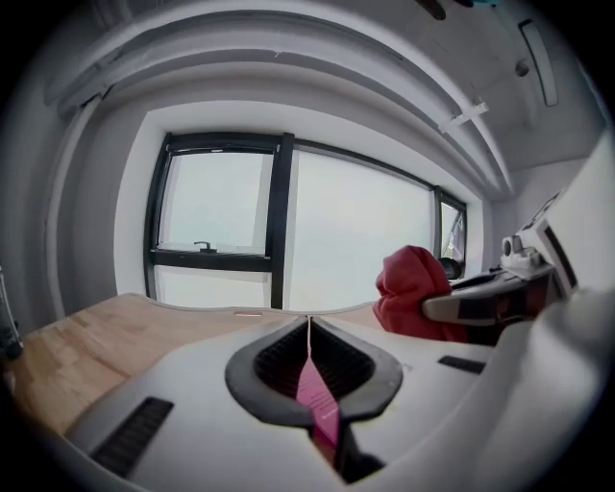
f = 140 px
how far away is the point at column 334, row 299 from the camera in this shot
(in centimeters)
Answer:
around 108.0 cm
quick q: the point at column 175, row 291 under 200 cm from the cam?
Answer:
yes
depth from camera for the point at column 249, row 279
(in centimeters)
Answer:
around 91.5 cm
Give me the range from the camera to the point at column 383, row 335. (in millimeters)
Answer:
around 68 mm
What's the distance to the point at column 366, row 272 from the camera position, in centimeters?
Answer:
around 113.4 cm
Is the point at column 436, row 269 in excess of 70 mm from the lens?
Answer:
yes
